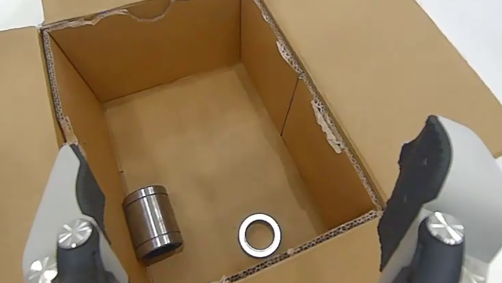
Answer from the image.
The direction the short metal cylinder near (151, 217) must move sideways to be horizontally centred in the image is right.
The side of the image the box near (277, 89) must move toward to reach the short metal cylinder near (151, 217) is the left.
the on-screen vertical direction for getting the box near (277, 89) to the short metal cylinder near (151, 217) is down
